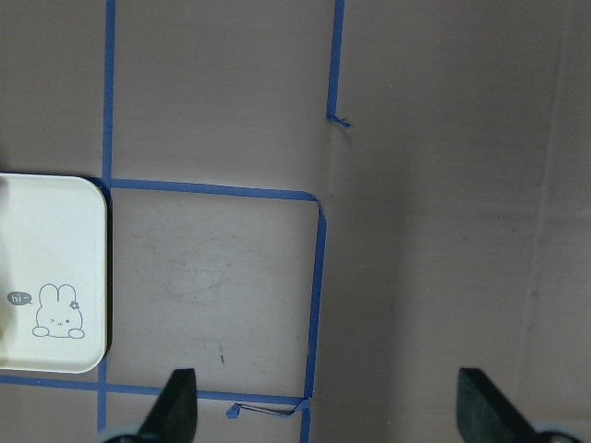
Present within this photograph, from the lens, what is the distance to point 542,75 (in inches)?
17.92

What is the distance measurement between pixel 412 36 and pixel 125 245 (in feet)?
1.266

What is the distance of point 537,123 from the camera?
0.461 meters

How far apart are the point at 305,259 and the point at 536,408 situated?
0.324 m

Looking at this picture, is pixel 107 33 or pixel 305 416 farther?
pixel 305 416

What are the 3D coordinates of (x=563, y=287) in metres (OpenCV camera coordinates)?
(0.300, 0.072, 0.482)

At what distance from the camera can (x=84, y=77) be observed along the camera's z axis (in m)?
0.458

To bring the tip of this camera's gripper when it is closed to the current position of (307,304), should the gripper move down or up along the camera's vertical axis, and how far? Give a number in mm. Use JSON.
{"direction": "down", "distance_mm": 34}

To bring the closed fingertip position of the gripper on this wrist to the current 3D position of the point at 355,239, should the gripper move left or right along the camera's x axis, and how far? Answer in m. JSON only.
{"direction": "right", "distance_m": 0.052}

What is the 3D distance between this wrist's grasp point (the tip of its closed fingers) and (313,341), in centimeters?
33.9

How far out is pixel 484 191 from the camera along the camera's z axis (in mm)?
470

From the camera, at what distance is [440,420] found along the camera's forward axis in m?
0.501

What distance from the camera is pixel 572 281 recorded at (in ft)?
1.578

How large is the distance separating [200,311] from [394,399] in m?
0.247

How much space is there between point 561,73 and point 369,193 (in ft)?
0.786

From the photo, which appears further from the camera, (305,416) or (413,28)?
(305,416)

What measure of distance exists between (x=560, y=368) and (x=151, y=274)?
481mm

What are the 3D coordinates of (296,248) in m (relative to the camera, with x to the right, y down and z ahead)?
(-0.001, 0.028, 0.478)

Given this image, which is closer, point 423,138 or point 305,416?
point 423,138

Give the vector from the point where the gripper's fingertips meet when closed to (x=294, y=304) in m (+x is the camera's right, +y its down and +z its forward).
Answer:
(-0.017, 0.034, 0.326)

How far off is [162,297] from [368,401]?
0.876 ft

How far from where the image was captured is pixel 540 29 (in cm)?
45.0

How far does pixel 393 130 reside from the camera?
1.517 feet

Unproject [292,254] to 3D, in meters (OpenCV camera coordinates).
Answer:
(-0.006, 0.035, 0.479)

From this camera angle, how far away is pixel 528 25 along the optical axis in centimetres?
45.0
